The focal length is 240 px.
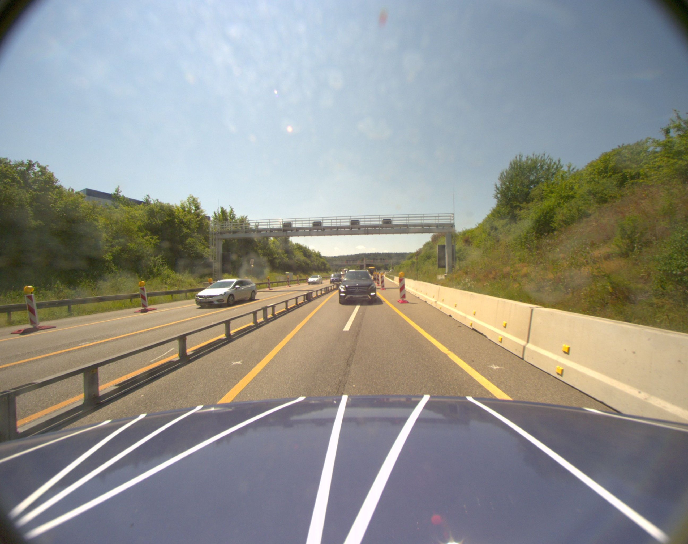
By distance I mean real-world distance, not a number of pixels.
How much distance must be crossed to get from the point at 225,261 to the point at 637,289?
103 feet

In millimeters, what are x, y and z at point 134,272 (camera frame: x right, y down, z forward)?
(-18250, -180, 20866)

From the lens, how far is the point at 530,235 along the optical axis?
1593cm

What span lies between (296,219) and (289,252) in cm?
4132

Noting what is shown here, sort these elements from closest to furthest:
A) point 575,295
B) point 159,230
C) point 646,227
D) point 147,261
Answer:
point 575,295, point 646,227, point 147,261, point 159,230

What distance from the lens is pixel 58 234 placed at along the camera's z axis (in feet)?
54.6

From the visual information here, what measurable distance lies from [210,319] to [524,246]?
59.1 feet

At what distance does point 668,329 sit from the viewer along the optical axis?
4872 millimetres

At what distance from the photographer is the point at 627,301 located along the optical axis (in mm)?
6987

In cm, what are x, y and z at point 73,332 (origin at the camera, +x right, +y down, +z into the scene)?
(-951, 200, 846)

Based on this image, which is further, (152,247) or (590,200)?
(152,247)

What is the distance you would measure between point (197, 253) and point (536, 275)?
30.8m

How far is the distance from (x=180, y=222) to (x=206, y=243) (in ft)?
11.8

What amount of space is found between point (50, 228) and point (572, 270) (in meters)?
29.4

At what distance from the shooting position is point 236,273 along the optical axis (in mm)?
34917

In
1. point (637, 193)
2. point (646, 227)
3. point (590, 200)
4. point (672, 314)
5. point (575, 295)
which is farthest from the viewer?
point (590, 200)

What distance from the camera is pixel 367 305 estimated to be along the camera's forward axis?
1246 cm

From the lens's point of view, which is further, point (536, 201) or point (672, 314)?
point (536, 201)

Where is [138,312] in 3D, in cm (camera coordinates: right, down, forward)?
(-1117, 201, 1301)

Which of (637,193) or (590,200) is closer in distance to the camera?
(637,193)

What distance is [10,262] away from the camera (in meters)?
14.2

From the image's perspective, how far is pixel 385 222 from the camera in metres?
26.1

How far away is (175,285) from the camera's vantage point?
22.7 metres
